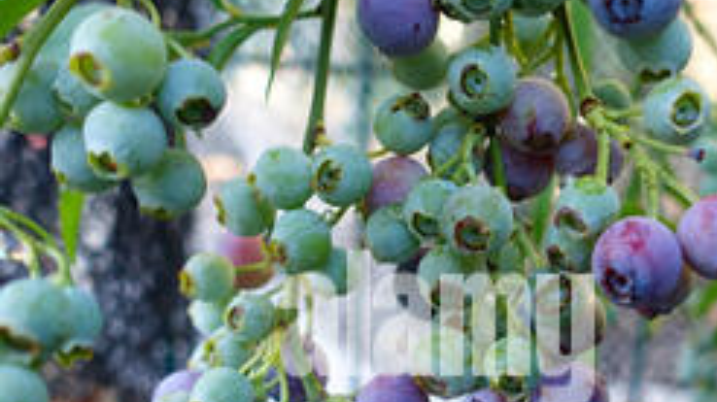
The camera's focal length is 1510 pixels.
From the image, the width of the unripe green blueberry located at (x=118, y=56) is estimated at 12 millimetres.
